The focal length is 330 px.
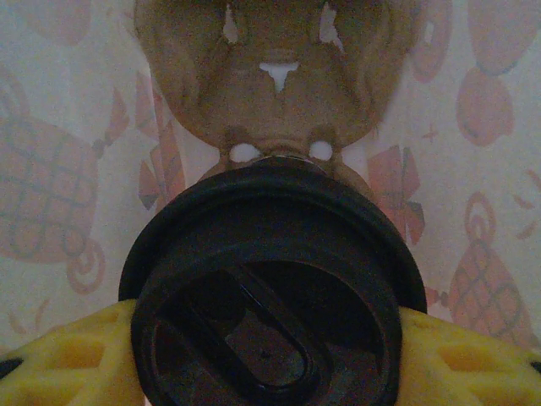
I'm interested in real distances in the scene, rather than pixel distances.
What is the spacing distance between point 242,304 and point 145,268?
0.03 meters

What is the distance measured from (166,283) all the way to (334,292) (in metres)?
0.04

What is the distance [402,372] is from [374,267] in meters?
0.03

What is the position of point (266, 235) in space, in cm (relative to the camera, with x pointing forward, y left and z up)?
(7.0, 0.2, -0.7)

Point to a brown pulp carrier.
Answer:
(262, 76)

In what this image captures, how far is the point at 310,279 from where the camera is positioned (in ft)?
0.25

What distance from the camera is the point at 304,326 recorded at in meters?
0.08

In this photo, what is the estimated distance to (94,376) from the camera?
0.204 feet

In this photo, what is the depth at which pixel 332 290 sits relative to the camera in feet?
0.25

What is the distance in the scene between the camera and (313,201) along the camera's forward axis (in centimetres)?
8.1

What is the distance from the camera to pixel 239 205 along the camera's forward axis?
0.08 meters

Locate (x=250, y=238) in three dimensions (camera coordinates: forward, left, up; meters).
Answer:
(0.070, 0.005, -0.008)

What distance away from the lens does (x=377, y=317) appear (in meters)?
0.07

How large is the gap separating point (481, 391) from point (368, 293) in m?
0.03

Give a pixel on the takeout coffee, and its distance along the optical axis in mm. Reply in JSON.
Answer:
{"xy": [270, 296], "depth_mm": 76}

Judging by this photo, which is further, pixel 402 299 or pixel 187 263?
pixel 402 299

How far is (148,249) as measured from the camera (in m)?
0.09
